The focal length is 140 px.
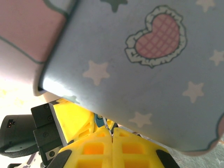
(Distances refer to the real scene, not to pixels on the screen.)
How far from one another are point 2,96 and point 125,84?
83.8 centimetres

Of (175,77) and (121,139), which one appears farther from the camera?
(121,139)

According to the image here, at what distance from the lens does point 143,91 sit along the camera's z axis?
5.3 cm

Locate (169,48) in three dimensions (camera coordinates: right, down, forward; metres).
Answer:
(0.019, -0.012, 0.048)

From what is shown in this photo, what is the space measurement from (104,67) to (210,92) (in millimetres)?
39

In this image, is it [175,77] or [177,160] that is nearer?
[175,77]

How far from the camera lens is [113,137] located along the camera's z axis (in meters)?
0.076

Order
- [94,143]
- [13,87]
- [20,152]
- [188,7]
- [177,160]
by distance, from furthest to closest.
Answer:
1. [13,87]
2. [177,160]
3. [20,152]
4. [94,143]
5. [188,7]

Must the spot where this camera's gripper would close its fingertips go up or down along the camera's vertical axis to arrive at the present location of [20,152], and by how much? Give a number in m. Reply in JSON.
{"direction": "down", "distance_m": 0.078}

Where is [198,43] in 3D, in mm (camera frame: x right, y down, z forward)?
(29, -13, 46)

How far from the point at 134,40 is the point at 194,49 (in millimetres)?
21

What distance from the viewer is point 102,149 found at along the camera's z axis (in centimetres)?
7.0

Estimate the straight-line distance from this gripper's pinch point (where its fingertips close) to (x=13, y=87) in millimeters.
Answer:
766

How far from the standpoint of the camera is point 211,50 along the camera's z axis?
0.046 meters

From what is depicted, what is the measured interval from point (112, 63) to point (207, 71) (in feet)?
0.111

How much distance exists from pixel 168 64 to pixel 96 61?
0.027m

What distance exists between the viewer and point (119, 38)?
0.163 feet

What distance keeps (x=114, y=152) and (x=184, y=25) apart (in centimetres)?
5.8

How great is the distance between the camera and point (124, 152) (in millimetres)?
73

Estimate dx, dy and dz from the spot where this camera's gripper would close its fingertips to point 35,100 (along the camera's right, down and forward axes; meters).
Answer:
(-0.404, 0.053, 0.610)

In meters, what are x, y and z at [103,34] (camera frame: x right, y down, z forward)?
(-0.004, -0.018, 0.050)

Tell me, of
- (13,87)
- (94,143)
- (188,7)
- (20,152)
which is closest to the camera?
(188,7)

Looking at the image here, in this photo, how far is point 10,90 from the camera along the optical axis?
0.676 metres

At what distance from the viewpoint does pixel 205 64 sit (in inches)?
1.83

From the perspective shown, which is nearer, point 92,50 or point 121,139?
point 92,50

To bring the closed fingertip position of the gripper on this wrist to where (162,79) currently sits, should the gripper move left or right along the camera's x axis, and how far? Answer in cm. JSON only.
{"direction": "right", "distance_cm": 1.7}

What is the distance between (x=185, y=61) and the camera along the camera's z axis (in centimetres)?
4.7
